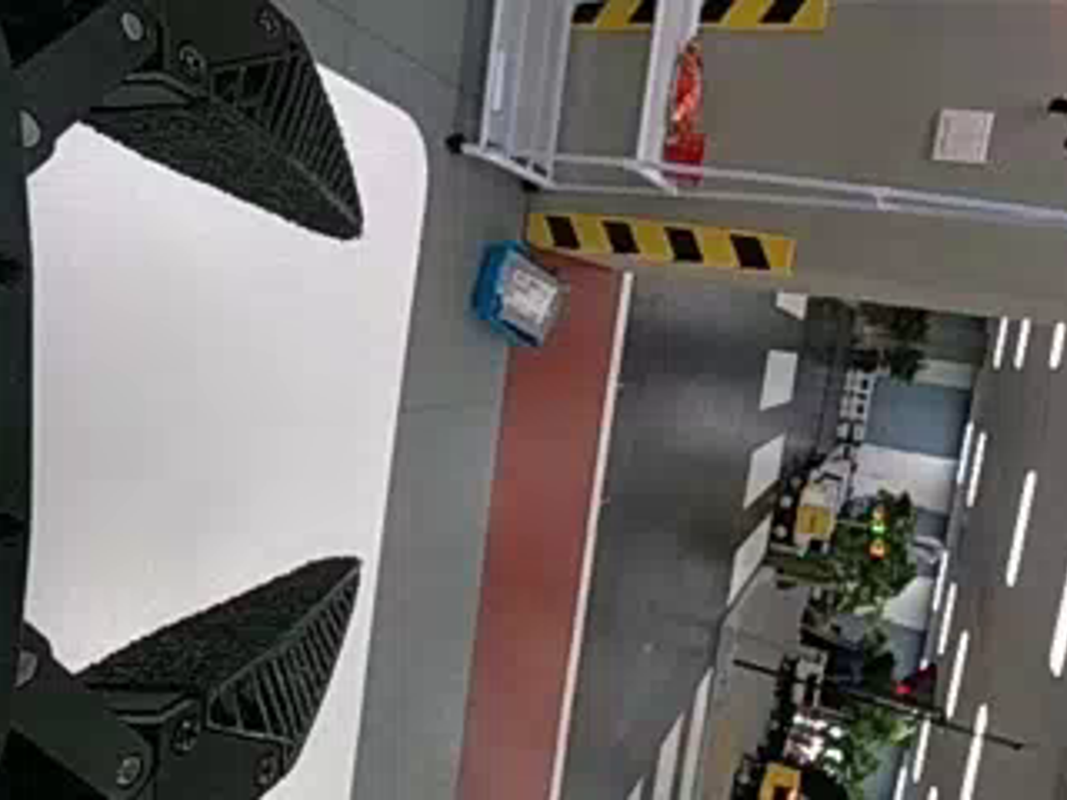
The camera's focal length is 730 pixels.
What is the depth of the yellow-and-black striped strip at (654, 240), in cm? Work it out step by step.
Physical size ≈ 79.5 cm
Endpoints: (527, 228), (793, 254)
Size in pixels = sqrt((793 - 527)^2 + (254 - 228)^2) = 267 px
Depth = focal length * physical size / size in pixels = 730 * 79.5 / 267 = 217.4 cm
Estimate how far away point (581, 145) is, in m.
2.078
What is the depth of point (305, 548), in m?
0.424
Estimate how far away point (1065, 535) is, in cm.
610.1
